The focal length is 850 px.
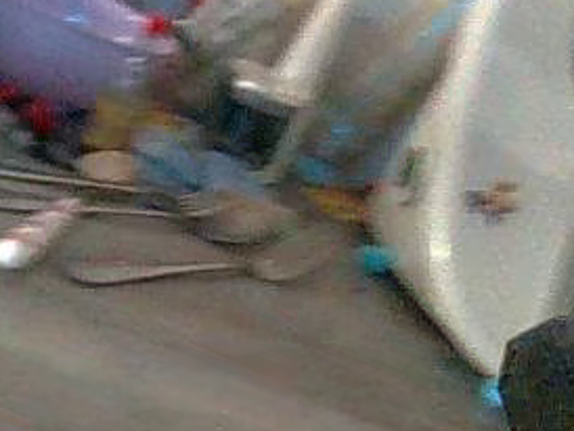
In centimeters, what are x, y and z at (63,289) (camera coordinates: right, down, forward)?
(-8.9, 2.9, 33.2)

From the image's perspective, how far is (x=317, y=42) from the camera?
0.59 meters

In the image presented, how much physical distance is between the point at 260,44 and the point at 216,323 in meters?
0.27

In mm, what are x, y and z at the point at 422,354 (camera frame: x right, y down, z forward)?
(71, 74, 461)

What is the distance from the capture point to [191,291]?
0.39m

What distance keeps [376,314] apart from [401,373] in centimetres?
5.5

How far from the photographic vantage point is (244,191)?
51.6cm

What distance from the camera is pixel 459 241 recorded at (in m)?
0.45

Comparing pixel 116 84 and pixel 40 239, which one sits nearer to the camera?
pixel 40 239

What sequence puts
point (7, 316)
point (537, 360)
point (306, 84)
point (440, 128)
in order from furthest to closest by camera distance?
point (306, 84) → point (440, 128) → point (7, 316) → point (537, 360)

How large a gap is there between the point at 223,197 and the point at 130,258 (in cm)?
11.4

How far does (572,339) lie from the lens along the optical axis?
3.72 inches

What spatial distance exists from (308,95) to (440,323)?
193 millimetres

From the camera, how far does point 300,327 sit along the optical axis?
1.364 ft

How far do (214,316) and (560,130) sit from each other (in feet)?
0.74

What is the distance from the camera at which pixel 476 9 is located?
485 millimetres

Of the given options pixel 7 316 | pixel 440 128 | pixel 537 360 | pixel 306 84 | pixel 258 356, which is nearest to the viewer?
pixel 537 360

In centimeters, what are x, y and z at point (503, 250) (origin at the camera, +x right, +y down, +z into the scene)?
(10.9, 1.8, 45.5)

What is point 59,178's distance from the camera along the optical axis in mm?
417

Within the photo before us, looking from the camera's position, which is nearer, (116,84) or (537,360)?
(537,360)

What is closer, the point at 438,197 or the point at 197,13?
the point at 438,197

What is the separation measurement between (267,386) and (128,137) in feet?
0.62

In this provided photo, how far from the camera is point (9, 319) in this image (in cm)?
29.1
